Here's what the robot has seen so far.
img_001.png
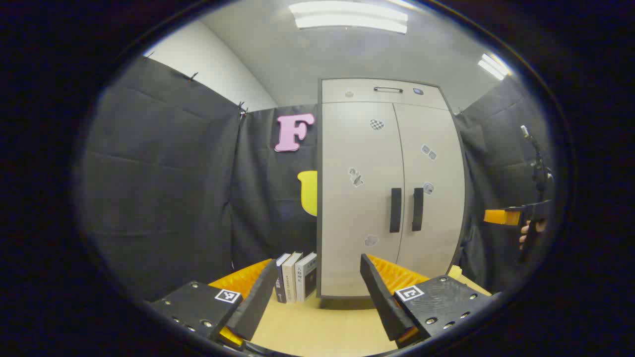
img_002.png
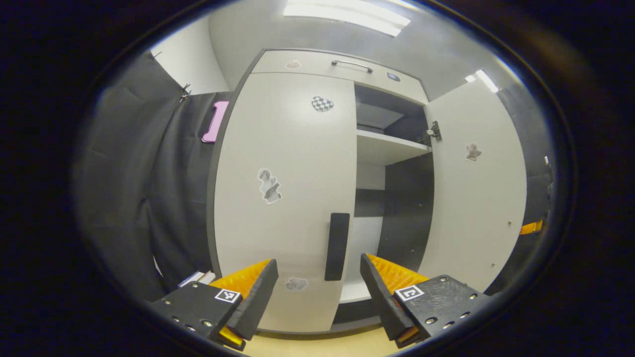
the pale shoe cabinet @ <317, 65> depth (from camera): 319 mm
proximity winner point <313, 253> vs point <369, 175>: point <313, 253>
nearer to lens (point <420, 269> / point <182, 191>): point <420, 269>
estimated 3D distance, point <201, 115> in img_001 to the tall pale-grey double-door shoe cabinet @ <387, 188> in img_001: 1160 mm
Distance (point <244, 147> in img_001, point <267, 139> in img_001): 192 mm
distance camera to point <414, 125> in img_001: 458 mm
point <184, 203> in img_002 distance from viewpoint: 632 mm
